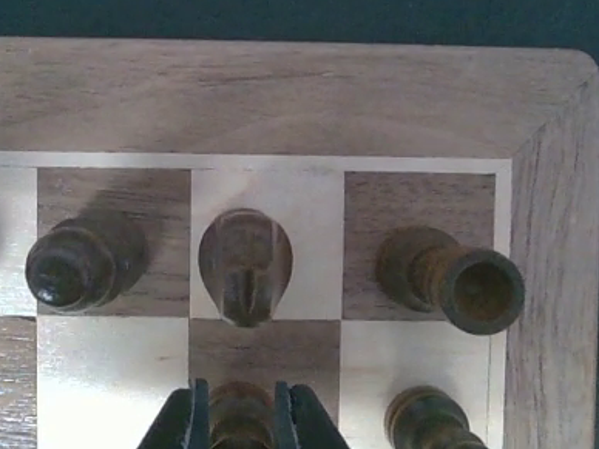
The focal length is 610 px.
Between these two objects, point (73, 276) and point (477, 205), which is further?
point (477, 205)

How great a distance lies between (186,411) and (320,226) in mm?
52

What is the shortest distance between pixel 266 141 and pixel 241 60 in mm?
17

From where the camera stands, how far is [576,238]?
0.13 meters

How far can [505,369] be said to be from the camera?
130mm

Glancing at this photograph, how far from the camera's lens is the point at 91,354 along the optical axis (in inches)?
4.62

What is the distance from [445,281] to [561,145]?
0.05 m

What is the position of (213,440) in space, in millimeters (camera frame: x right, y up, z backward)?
(-13, -32, -90)

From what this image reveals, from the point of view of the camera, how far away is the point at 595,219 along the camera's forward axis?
130 millimetres

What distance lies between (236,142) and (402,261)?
0.04 meters

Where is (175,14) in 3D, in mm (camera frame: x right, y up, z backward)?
(-29, 50, -139)

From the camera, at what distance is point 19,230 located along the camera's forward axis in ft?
0.37

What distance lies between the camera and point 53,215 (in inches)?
4.51

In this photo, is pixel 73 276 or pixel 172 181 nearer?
pixel 73 276

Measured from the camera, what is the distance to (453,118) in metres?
0.12

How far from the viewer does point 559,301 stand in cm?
13.0

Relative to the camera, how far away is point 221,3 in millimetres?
140

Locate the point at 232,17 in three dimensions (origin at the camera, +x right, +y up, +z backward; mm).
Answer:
(-16, 49, -141)

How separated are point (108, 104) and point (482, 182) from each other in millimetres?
76

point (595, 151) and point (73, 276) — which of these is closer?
point (73, 276)
